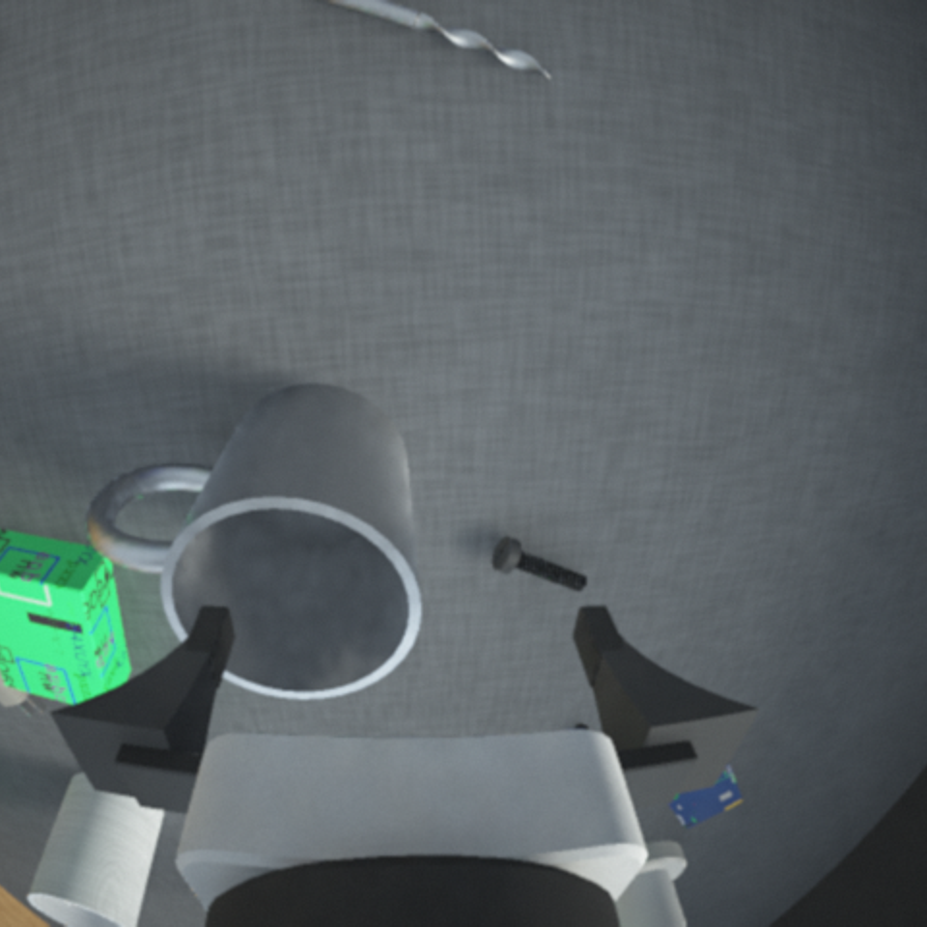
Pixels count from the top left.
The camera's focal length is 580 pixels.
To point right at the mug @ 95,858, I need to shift 19 cm left and 22 cm down.
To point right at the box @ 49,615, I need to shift 15 cm left and 4 cm down.
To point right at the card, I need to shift 24 cm right and 29 cm down.
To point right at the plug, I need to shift 22 cm left and 12 cm down.
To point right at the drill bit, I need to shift 1 cm right and 17 cm up.
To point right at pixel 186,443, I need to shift 8 cm left and 2 cm up.
